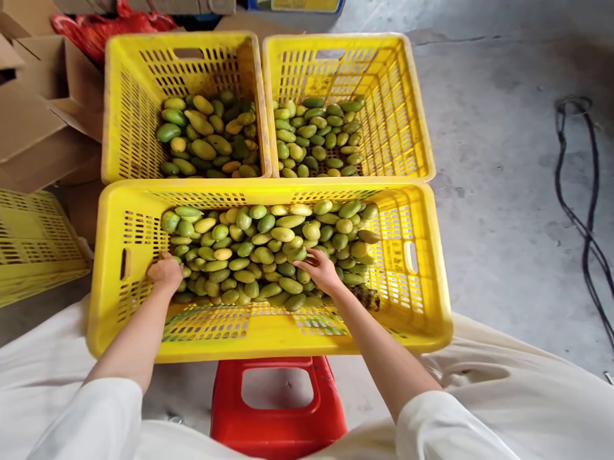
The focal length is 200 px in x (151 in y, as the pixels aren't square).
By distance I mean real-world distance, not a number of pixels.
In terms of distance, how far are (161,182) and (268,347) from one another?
16.83 inches

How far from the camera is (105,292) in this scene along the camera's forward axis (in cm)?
29.2

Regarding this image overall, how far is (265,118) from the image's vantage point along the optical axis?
1.372 ft

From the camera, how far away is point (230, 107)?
1.955ft

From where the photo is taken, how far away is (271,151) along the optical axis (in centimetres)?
41.7

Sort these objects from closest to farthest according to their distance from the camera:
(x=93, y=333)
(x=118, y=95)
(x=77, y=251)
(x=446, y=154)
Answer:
(x=93, y=333)
(x=118, y=95)
(x=77, y=251)
(x=446, y=154)

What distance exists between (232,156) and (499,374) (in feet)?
2.578

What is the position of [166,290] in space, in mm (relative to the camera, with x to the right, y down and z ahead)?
(-269, 154, 333)

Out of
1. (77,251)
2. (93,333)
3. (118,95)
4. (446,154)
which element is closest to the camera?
(93,333)

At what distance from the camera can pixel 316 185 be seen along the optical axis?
0.374m

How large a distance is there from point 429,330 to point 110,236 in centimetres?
63.5

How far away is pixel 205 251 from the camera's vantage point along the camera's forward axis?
0.496 meters

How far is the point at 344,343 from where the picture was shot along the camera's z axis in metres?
0.361

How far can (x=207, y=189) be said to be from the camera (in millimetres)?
366

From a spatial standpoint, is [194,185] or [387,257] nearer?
[194,185]

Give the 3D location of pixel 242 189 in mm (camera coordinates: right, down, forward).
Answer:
(-133, -110, 385)

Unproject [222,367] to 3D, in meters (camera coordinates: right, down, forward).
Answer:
(-0.228, 0.492, 0.500)

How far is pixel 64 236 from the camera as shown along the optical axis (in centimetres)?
50.9

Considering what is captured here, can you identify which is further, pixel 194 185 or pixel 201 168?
pixel 201 168

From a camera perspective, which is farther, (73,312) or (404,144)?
(404,144)

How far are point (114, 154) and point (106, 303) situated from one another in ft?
1.326

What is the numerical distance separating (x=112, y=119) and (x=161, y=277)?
1.539 feet

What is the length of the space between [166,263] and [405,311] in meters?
0.559
